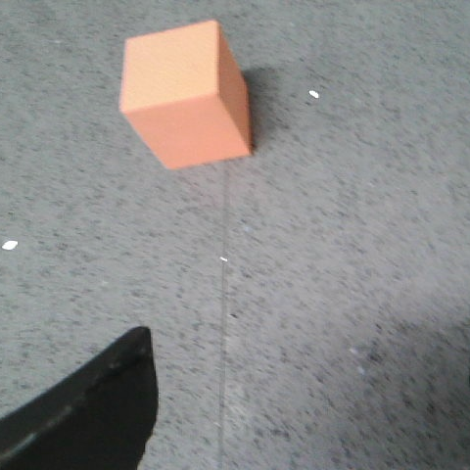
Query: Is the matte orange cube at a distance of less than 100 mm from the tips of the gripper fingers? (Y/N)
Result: N
